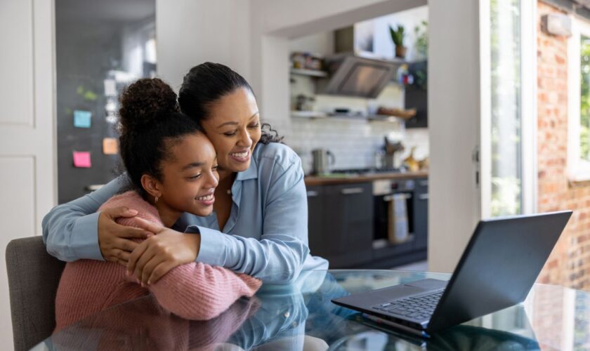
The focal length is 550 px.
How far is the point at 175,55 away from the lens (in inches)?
182

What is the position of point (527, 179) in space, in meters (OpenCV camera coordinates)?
(1.29, 0.02, 3.04)

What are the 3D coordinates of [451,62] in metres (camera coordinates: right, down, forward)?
(0.91, -0.66, 3.19)

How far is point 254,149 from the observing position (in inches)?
67.8

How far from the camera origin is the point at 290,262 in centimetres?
138

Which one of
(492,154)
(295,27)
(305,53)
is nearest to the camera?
(492,154)

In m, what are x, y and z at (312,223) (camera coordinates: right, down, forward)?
(0.16, 0.42, 4.82)

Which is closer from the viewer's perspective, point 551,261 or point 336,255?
point 551,261

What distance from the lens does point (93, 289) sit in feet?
4.05

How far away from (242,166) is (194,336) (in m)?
0.63

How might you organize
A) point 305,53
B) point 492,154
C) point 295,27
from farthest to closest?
1. point 305,53
2. point 295,27
3. point 492,154

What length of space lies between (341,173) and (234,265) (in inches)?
190

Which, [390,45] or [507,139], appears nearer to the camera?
[507,139]

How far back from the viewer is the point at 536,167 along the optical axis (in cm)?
308

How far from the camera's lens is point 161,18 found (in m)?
4.54

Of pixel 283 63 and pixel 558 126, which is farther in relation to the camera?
pixel 283 63

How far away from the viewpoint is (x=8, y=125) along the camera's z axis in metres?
3.08

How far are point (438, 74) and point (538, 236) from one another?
2415mm

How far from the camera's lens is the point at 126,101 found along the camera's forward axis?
143 cm

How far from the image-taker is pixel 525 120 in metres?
3.04

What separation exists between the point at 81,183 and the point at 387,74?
155 inches

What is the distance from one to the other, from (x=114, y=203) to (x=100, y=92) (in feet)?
7.79

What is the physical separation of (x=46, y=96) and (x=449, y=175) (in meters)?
2.43
